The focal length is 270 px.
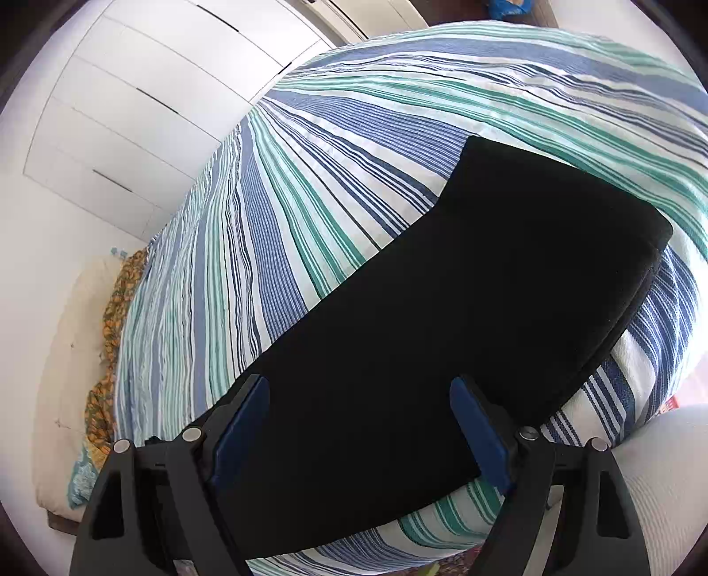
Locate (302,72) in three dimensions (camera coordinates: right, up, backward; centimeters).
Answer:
(-22.1, 95.2, -79.9)

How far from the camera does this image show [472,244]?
0.472 ft

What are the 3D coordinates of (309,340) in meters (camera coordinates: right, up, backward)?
(-0.033, -0.026, -0.194)

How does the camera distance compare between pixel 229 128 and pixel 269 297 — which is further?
pixel 229 128

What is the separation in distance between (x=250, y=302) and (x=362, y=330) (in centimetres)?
17.5

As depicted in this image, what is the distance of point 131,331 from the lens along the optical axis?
83.0 cm

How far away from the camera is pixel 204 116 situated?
144.1 cm

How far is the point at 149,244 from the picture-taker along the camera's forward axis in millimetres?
1313

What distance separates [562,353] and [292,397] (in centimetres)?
16.8

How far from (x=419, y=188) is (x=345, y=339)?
0.12 metres

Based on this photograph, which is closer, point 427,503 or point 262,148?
point 427,503

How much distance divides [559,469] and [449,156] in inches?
8.30

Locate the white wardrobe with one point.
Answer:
[133,115]

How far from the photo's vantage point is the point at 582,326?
9.3 centimetres

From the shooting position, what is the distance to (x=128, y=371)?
0.72 m

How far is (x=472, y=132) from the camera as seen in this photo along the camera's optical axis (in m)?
0.17

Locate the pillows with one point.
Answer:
[67,377]

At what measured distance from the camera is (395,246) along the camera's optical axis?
0.594 ft

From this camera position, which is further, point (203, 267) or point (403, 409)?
point (203, 267)

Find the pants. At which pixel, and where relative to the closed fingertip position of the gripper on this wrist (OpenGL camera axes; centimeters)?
[443,332], offset (4.4, 2.2, -0.8)
